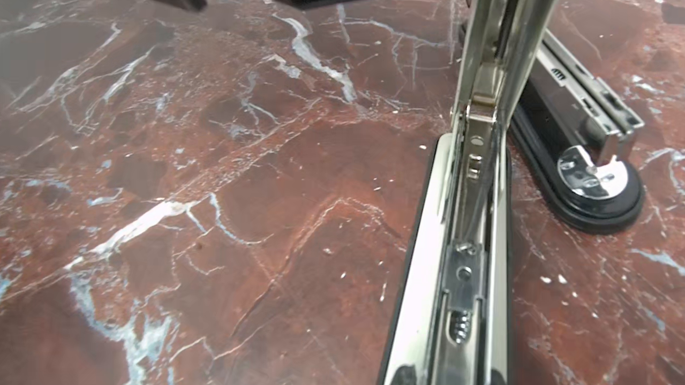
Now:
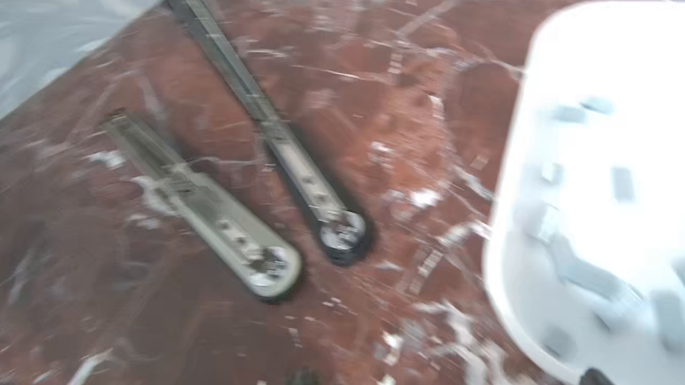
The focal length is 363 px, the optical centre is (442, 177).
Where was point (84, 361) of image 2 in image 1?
[157, 204]
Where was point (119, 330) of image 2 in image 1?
[213, 183]
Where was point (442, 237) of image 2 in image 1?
out of view
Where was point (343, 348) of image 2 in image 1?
[577, 376]
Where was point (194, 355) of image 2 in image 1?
[307, 265]
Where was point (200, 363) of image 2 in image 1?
[314, 282]
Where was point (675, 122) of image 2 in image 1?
out of view
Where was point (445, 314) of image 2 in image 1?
out of view
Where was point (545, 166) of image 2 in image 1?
out of view
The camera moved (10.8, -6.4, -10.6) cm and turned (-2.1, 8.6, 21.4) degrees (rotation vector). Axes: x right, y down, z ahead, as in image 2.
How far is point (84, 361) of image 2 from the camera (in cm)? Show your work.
In image 1: (157, 204)
Lens distortion: small, but non-square pixels can throw off triangulation
Depth by eye ≈ 26.1 cm
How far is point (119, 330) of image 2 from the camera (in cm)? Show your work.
In image 1: (213, 183)
Lens distortion: small, but non-square pixels can throw off triangulation
Depth by eye ≈ 26.9 cm
